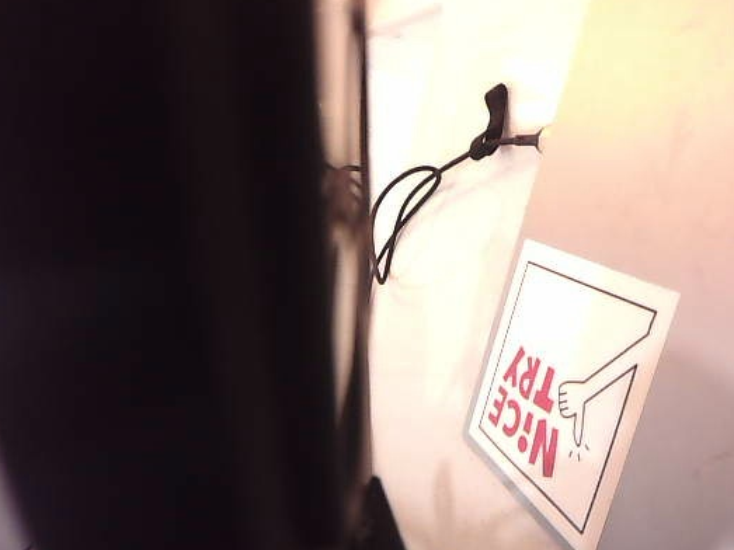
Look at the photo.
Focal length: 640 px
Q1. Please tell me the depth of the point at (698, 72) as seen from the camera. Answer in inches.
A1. about 7.7 inches

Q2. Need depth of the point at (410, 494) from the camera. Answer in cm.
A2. about 37.5 centimetres

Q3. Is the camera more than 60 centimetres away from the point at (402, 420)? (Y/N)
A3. N

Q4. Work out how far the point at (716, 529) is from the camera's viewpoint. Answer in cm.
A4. about 16.4 centimetres

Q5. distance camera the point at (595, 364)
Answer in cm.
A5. about 21.7 centimetres

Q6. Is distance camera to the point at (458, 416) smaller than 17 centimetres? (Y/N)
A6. N

